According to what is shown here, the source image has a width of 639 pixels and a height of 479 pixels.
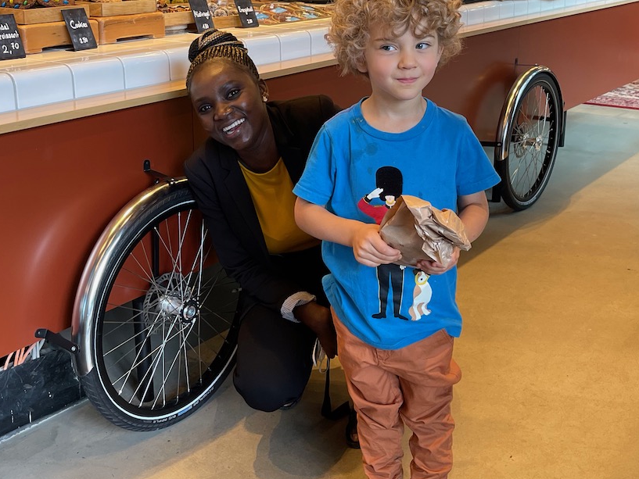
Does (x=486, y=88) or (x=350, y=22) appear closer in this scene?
(x=350, y=22)

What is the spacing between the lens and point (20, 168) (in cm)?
183

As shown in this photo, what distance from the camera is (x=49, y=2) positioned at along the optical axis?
7.49ft

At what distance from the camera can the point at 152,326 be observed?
230cm

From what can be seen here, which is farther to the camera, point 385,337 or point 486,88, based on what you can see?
point 486,88

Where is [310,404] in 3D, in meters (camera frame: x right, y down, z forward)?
(-0.03, 0.47, 2.46)

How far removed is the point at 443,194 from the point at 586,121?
15.5 feet

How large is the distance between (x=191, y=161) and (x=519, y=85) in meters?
2.05

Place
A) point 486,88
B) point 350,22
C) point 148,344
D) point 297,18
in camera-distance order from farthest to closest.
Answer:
point 486,88
point 297,18
point 148,344
point 350,22

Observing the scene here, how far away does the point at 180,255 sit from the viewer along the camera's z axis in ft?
7.55

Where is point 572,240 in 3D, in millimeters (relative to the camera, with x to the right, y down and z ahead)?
(1108, -1, 3701)

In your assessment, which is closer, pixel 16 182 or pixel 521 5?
pixel 16 182

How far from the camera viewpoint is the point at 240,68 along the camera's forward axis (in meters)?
2.02

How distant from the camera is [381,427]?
184cm

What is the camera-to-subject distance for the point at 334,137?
1723 millimetres

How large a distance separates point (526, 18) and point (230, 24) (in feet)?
5.55

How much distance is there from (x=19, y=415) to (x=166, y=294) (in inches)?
20.3

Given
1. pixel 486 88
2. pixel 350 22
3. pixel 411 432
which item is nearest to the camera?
pixel 350 22

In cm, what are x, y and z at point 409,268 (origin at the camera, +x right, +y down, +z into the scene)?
(18, 6, 173)

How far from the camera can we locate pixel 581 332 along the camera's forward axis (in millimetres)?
2877

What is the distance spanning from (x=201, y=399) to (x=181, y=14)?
1.18 meters

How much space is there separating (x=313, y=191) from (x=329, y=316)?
1.48ft

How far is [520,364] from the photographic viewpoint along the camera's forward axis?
105 inches
